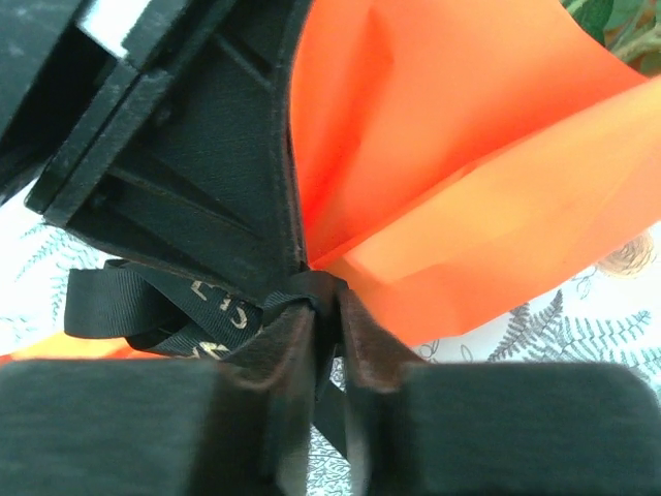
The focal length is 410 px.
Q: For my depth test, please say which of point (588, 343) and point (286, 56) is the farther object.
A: Point (588, 343) is the farther one.
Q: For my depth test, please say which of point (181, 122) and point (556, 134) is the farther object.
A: Point (556, 134) is the farther one.
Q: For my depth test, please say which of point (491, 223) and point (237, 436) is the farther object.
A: Point (491, 223) is the farther one.
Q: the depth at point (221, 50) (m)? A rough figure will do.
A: Roughly 0.09m.
